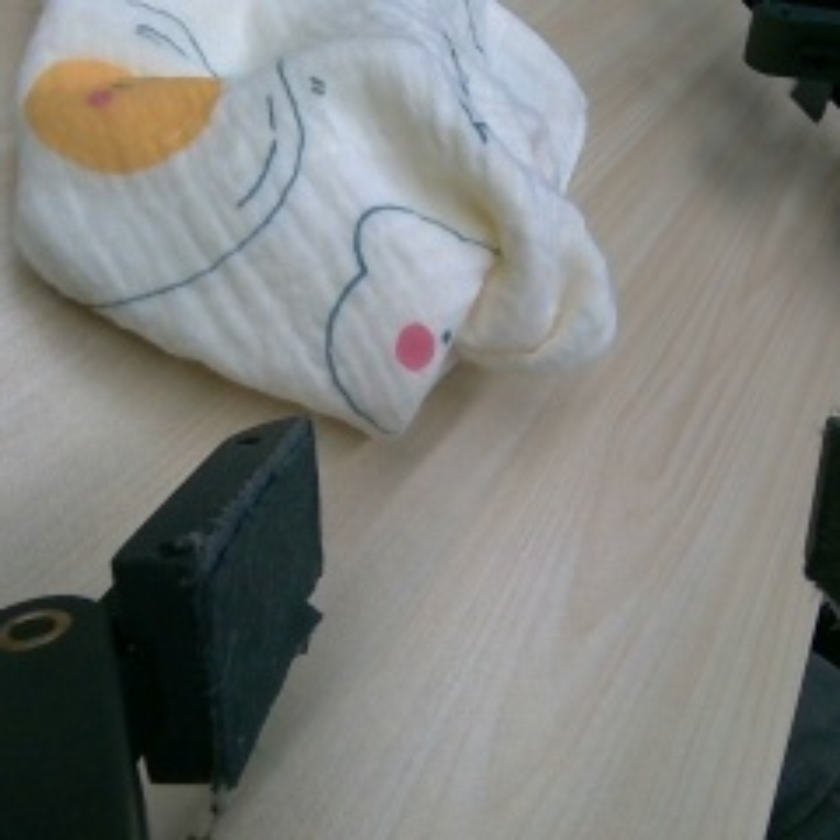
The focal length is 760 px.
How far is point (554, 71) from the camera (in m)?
0.26
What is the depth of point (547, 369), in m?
0.17
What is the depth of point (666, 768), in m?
0.18
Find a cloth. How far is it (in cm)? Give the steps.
Pixel: (302, 194)
Edge pixels: (15, 217), (582, 217)
Size in pixels = 582 - 15 = 567 px
Physical size: about 10.9 cm
Distance from the camera = focal length * physical size / size in pixels = 760 * 10.9 / 567 = 14.6 cm
